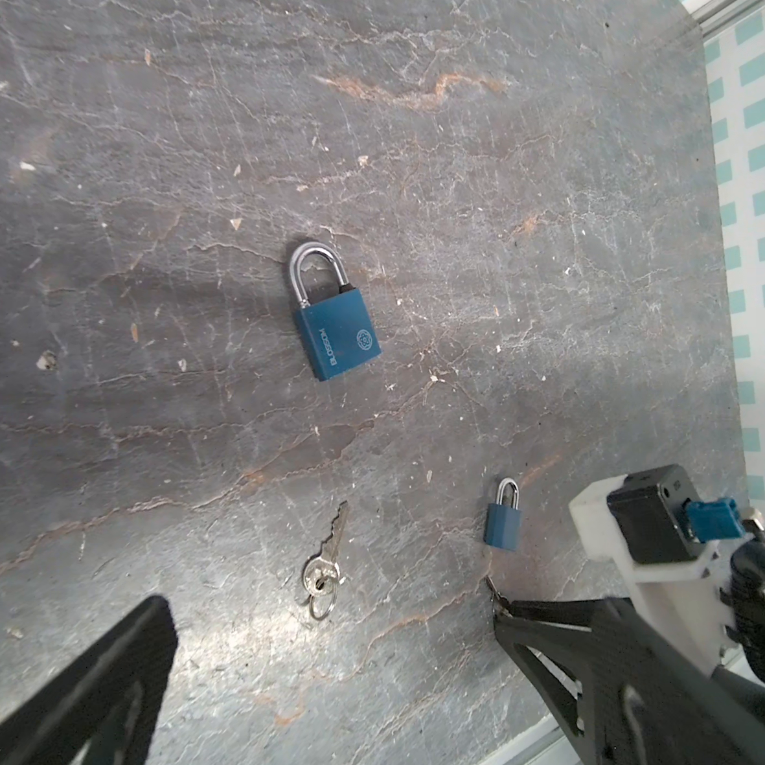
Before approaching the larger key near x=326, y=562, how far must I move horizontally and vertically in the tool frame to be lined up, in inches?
1.0 inches to the left and 3.4 inches down
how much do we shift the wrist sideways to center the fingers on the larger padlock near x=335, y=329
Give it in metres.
0.020 metres to the left
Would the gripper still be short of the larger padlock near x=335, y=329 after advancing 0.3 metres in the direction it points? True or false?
false
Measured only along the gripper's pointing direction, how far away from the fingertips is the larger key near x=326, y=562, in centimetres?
roughly 9.2 centimetres
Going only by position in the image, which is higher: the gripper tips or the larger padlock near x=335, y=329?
the larger padlock near x=335, y=329
